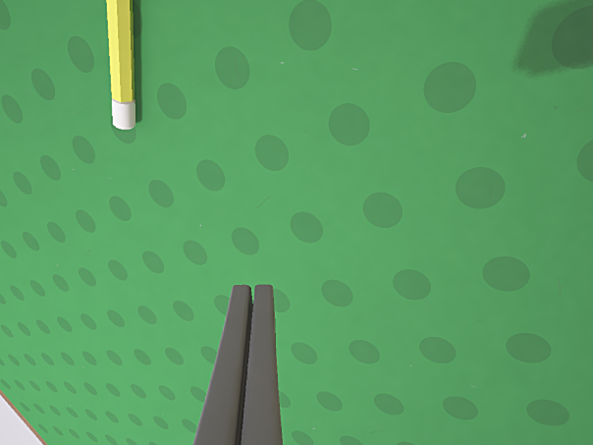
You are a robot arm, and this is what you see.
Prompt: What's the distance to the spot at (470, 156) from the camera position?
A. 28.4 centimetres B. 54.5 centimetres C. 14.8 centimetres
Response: C

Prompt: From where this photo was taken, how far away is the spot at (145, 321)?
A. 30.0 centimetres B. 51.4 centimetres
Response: A

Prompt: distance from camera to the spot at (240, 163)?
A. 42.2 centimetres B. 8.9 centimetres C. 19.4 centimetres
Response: C

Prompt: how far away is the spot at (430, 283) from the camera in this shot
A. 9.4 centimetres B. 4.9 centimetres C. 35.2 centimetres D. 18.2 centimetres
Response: D

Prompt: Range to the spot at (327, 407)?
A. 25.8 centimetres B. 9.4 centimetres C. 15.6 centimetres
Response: A

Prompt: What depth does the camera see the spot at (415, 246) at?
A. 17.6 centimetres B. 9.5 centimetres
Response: A

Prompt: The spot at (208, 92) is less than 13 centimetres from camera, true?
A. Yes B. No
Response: B

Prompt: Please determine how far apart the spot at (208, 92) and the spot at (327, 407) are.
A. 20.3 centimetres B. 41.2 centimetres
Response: A

